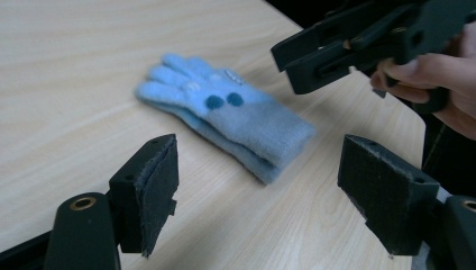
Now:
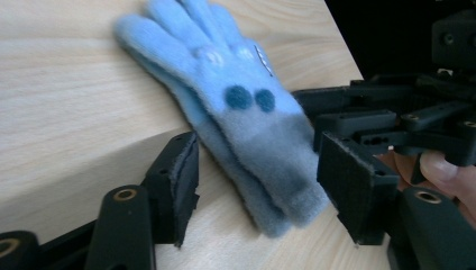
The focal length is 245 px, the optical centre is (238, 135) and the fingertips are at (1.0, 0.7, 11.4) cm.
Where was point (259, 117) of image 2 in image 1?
[234, 109]
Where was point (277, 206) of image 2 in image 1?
[263, 158]
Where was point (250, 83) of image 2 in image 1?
[222, 92]
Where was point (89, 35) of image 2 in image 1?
[123, 101]
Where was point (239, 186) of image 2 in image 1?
[236, 155]
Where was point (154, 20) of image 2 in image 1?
[154, 80]
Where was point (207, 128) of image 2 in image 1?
[203, 127]
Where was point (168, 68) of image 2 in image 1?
[169, 101]
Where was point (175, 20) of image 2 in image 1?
[166, 76]
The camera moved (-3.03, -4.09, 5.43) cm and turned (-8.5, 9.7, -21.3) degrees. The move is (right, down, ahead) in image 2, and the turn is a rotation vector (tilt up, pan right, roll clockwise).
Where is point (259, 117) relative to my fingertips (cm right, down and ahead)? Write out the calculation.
Match in image 1: (234, 109)
Lens distortion: small
With the camera's turn undone = (234, 109) rotated by (8.5, -9.7, 21.3) degrees = (209, 64)
Disparity in y = 64 - 117 = -53 px
Pixels from centre = 64 - 135 = -71 px
Depth = (focal length * move down - pixels from centre * move ahead) / disparity = (245 * (-4.09) - (-71) * 5.43) / (-53) = (-1002.05 - (-385.53)) / (-53) = -616.52 / (-53) = 11.6 cm
Right of the camera = (x - centre x) * depth / focal length = (259 - 238) * 11.6 / 245 = 1.0 cm
Down from the camera = (y - centre y) * depth / focal length = (117 - 135) * 11.6 / 245 = -0.9 cm
From the fingertips = (right, down, depth) - fingertips = (1.0, -0.9, 11.6) - (1.0, 0.7, 11.4) = (0.0, -1.6, 0.2) cm
Between the fingers? maybe
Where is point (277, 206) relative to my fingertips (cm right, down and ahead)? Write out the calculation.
Match in image 1: (263, 158)
Lens distortion: small
With the camera's turn undone = (263, 158) rotated by (8.5, -9.7, 21.3) degrees = (219, 122)
Disparity in y = 122 - 206 = -84 px
Pixels from centre = 122 - 135 = -13 px
Depth = (focal length * move down - pixels from centre * move ahead) / disparity = (245 * (-4.09) - (-13) * 5.43) / (-84) = (-1002.05 - (-70.59)) / (-84) = -931.46 / (-84) = 11.1 cm
Right of the camera = (x - centre x) * depth / focal length = (277 - 238) * 11.1 / 245 = 1.8 cm
Down from the camera = (y - centre y) * depth / focal length = (206 - 135) * 11.1 / 245 = 3.2 cm
From the fingertips = (right, down, depth) - fingertips = (1.8, 3.2, 11.1) - (1.0, 0.7, 11.4) = (0.8, 2.5, -0.3) cm
Between the fingers? no
